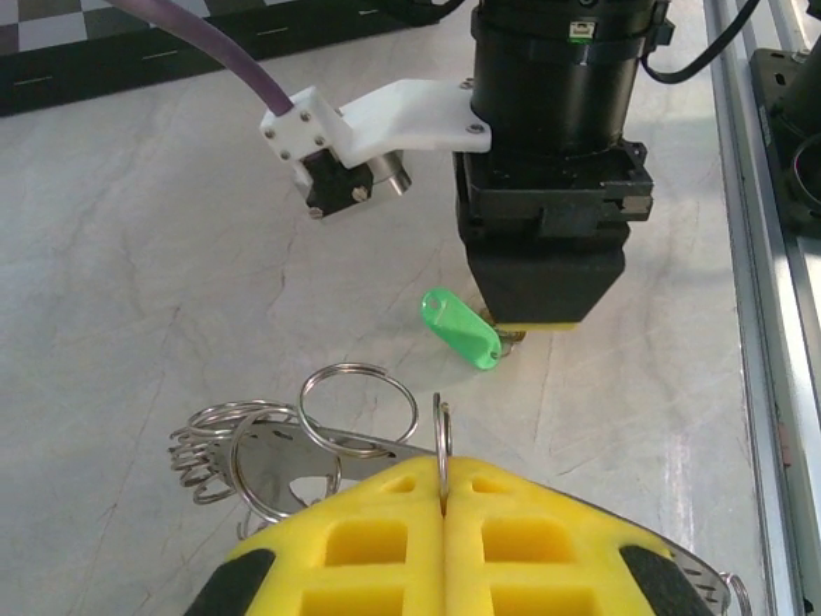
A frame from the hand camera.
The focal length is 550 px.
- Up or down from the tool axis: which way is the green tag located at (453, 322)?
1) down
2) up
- 1
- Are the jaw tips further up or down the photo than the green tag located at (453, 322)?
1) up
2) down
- 2
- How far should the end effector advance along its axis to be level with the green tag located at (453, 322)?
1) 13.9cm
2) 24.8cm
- 1
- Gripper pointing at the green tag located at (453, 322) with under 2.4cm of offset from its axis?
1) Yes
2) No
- 2
